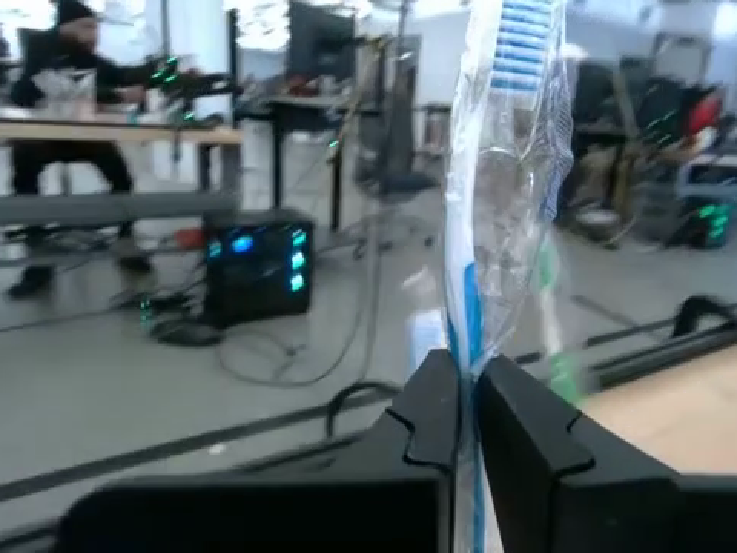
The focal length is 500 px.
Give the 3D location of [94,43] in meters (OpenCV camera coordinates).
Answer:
(-1.166, -0.998, 2.257)

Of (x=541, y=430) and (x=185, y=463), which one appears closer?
(x=541, y=430)

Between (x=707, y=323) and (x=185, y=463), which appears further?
(x=185, y=463)

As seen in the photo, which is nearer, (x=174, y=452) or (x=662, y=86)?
(x=174, y=452)

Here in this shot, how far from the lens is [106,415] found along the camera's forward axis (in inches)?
67.72

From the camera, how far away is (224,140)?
2.305 meters

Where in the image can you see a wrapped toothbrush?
(481, 231)

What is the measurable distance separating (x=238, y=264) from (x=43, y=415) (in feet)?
3.015

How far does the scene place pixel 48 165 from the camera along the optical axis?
2.506 metres

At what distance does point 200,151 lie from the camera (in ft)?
8.760

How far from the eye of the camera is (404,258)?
134.62 inches

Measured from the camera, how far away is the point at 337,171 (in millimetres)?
3264

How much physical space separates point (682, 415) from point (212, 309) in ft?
7.192

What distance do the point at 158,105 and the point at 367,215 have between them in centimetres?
189.6

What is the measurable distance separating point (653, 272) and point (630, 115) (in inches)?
57.39

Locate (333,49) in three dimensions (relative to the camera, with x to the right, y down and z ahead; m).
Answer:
(-0.185, -1.261, 2.808)

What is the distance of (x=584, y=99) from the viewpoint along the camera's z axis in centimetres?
408.6

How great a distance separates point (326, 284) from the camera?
2887 mm
